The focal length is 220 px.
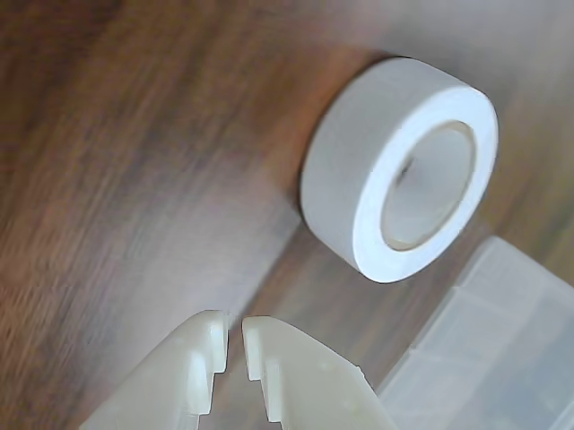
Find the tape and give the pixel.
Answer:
(346,170)

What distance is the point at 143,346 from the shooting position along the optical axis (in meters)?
0.160

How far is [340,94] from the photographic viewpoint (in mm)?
161

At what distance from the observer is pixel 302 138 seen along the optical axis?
0.529 ft

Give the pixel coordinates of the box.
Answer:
(503, 346)
